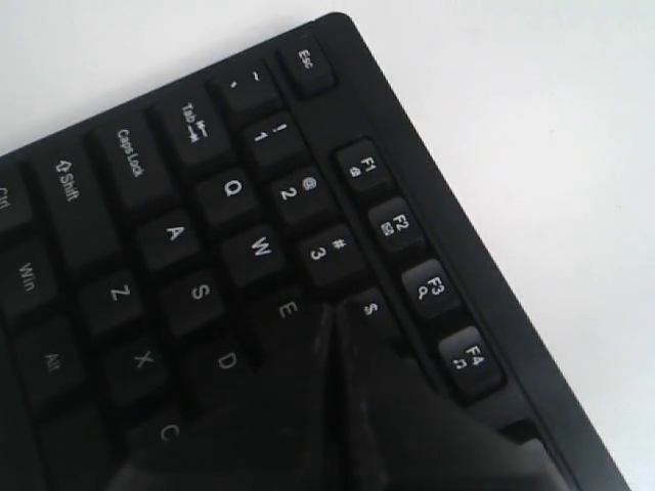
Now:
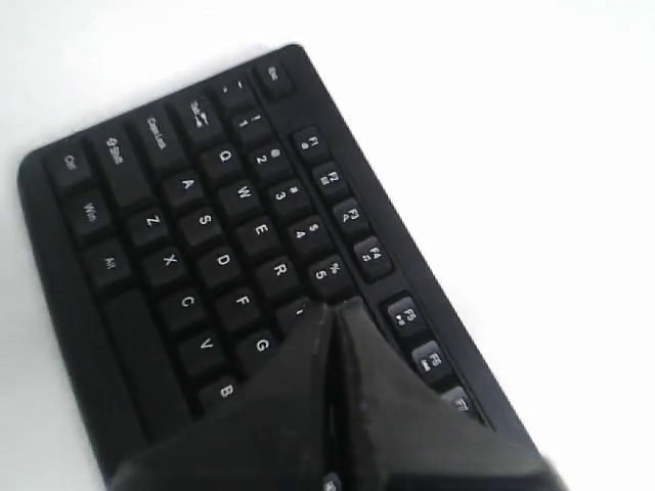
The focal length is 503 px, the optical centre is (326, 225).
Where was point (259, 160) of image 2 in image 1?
[285, 194]
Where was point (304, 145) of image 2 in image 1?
[354, 171]
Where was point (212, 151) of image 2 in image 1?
[213, 180]
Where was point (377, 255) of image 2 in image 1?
[475, 353]
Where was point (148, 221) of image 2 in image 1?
[113, 294]
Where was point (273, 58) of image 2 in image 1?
[306, 36]
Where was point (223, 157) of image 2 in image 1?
[230, 189]
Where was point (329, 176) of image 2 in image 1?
[393, 220]
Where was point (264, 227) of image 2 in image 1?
[292, 303]
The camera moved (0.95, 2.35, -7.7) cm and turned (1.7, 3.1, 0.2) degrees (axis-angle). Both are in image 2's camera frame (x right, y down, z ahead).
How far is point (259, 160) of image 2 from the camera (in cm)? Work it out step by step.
Match in image 1: (285, 194)
Lens distortion: small
With the camera's turn undone = (285, 194) rotated by (-1.7, -3.1, -0.2) degrees = (257, 209)
Disparity in y = 209 − 160 = 49 px
Pixels from centre = 209 − 225 = -16 px
Depth = (focal length × move down − pixels from centre × move ahead) / disparity = (503 × 2.35 − (-16) × (-7.7)) / 49 = (1182.05 − 123.2) / 49 = 1058.85 / 49 = 21.6 cm
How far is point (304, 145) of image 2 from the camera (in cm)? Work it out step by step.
Match in image 1: (354, 171)
Lens distortion: small
With the camera's turn undone = (354, 171) rotated by (-1.7, -3.1, -0.2) degrees = (327, 186)
Disparity in y = 186 − 145 = 41 px
Pixels from centre = 186 − 225 = -39 px
Depth = (focal length × move down − pixels from centre × move ahead) / disparity = (503 × 2.35 − (-39) × (-7.7)) / 41 = (1182.05 − 300.3) / 41 = 881.75 / 41 = 21.5 cm
